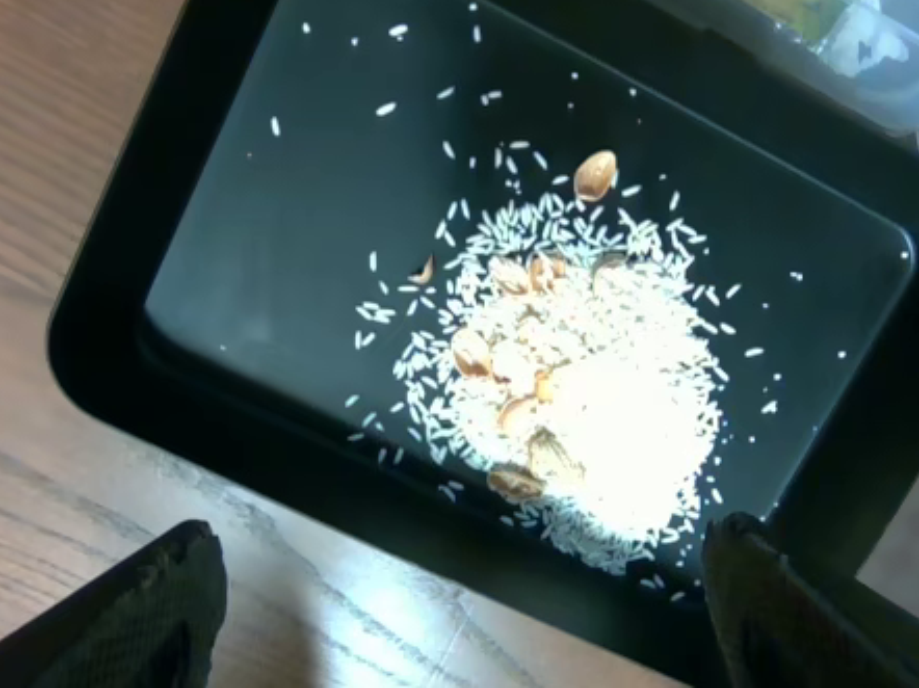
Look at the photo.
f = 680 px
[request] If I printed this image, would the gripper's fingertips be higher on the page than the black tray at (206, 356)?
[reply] no
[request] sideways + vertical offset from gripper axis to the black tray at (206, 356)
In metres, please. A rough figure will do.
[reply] left 0.09 m, then down 0.05 m
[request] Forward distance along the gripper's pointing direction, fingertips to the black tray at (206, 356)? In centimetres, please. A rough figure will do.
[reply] around 15 cm
